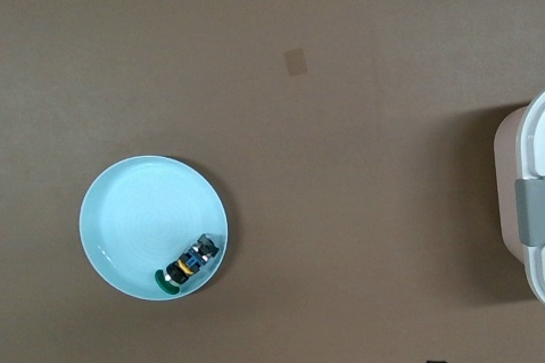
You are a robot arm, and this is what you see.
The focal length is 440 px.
Is the breadth of the light blue plate at pixel (148, 207) smaller than 0.1 m?
Answer:
No.
What's the camera's distance to the light blue plate at pixel (148, 207) in metres? Leave out the unit.
Answer:
0.561
